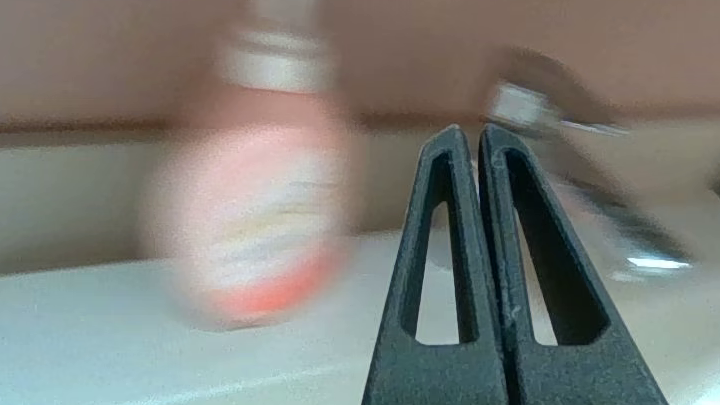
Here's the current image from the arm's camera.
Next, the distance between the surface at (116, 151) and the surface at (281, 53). 142 millimetres.
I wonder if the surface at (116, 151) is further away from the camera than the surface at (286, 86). Yes.
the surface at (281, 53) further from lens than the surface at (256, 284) No.
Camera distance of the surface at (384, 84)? 408 millimetres.
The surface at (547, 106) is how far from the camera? 367 millimetres.
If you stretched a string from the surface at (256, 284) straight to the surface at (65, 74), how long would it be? 153 millimetres.
